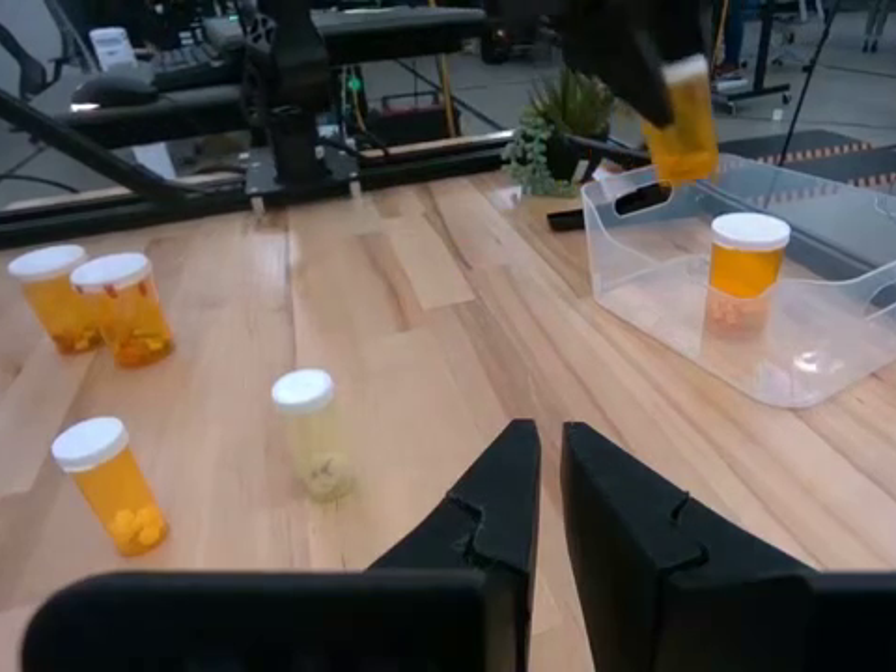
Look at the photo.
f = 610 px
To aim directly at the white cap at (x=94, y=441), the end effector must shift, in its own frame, down.
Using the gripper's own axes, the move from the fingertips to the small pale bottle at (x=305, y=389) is 9.9 cm left, 6.2 cm down and 15.3 cm forward.
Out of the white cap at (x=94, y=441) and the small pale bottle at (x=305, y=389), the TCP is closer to the small pale bottle.
